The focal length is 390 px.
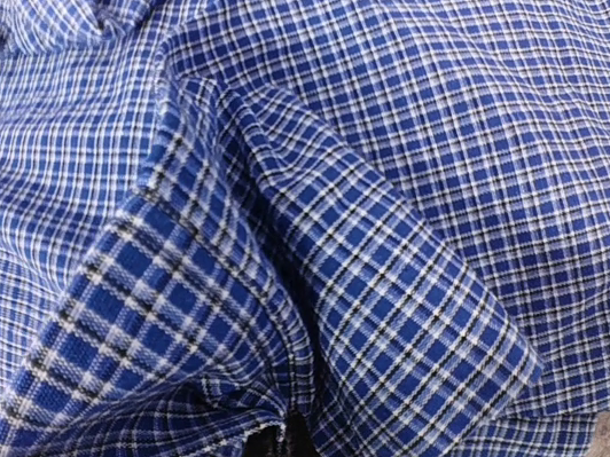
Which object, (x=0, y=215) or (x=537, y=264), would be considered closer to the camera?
(x=537, y=264)

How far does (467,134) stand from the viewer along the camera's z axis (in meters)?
0.112

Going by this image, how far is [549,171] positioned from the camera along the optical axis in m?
0.103

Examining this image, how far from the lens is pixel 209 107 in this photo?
0.372 feet

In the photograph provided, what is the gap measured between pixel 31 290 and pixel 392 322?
0.460 ft

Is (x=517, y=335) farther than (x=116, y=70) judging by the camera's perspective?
No

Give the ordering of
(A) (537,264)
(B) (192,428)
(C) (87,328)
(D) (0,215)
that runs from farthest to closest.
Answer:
(D) (0,215) → (A) (537,264) → (B) (192,428) → (C) (87,328)

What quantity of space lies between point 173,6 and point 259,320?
0.137 metres

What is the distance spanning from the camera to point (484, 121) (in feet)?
0.361

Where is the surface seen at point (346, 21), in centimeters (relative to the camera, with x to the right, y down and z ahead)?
(1.5, -7.2, 12.3)

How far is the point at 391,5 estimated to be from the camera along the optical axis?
0.404ft

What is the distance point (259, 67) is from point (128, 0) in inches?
2.70

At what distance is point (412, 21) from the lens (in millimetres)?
121

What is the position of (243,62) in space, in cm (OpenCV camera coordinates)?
(-2.1, -5.9, 12.9)

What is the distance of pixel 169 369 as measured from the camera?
0.060m

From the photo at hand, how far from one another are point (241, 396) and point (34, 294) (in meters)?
0.107

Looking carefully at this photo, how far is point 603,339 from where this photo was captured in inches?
3.75

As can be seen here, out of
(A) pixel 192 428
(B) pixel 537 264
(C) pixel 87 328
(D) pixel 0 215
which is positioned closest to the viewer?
(C) pixel 87 328

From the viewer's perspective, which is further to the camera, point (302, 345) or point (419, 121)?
point (419, 121)

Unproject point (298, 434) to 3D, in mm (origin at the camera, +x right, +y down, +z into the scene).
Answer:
(-1, 46, 79)

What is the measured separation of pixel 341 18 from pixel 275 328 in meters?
0.105

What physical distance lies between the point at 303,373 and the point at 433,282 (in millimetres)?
39

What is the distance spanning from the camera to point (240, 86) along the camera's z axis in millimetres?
130
